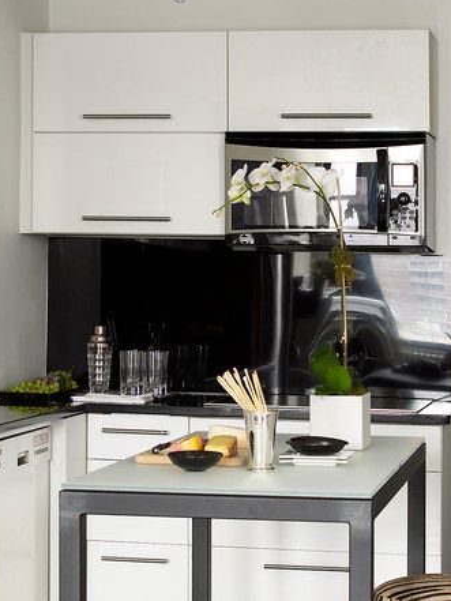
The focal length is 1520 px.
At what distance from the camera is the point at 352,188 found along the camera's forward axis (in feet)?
18.6

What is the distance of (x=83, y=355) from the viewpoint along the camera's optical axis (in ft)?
20.5

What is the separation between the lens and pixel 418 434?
213 inches

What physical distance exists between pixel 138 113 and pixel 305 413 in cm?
135

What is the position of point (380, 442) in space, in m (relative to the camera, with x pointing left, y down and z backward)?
(-0.46, 0.42, -4.49)

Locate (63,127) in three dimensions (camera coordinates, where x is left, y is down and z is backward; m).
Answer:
(0.63, -0.67, -5.84)

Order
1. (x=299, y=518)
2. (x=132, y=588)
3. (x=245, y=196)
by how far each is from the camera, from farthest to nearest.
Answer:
(x=132, y=588)
(x=245, y=196)
(x=299, y=518)

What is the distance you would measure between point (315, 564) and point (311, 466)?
4.99 ft

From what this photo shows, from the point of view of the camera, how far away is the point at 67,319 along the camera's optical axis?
6248 millimetres

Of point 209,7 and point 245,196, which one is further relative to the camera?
point 209,7

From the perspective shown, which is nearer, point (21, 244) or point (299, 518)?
point (299, 518)

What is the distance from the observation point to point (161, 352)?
5890 mm

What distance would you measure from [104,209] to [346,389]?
71.5 inches

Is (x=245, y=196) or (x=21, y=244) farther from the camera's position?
(x=21, y=244)

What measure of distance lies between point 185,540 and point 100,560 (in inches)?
13.2

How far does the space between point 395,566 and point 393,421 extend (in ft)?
1.64

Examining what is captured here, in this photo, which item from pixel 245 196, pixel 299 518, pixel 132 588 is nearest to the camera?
pixel 299 518

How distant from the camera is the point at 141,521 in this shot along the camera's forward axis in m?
5.41

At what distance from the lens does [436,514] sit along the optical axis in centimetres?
532

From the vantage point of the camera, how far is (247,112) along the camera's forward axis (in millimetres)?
5706

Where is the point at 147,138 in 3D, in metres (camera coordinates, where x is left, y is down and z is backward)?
(0.30, -0.62, -5.77)

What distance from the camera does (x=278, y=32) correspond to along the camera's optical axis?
5699mm

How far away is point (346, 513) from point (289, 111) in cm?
265
